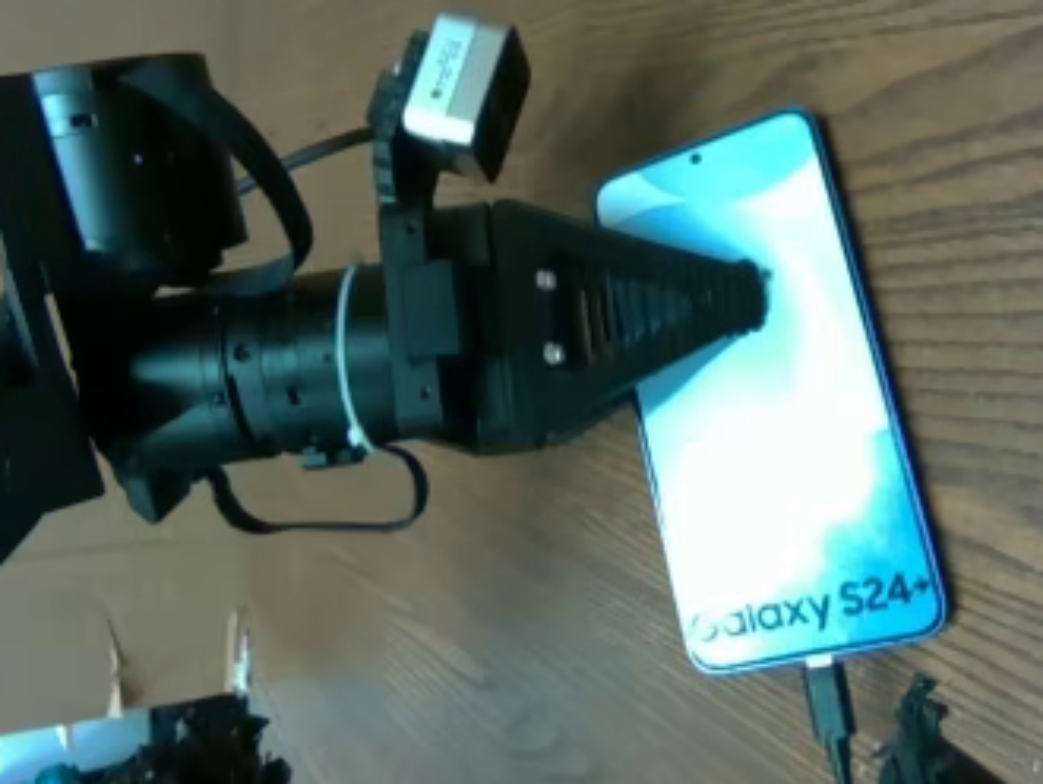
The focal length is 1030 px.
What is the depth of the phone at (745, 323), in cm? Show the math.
Physical size ~ 15.7 cm
Edge pixels: (703, 143), (823, 651)
Apparent size = sqrt((823 - 703)**2 + (651 - 143)**2) = 522 px
Depth = focal length * physical size / apparent size = 1030 * 15.7 / 522 = 31.0 cm
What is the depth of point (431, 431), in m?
0.279
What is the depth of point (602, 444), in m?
0.417
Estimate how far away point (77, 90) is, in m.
0.270
